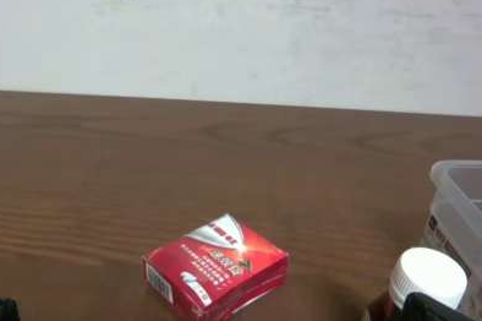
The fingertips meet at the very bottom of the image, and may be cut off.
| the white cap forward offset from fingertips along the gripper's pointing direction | 3 inches |
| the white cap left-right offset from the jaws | 4 inches to the right |
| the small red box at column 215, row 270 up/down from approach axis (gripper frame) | 4 inches down |
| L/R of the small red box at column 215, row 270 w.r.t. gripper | Right |
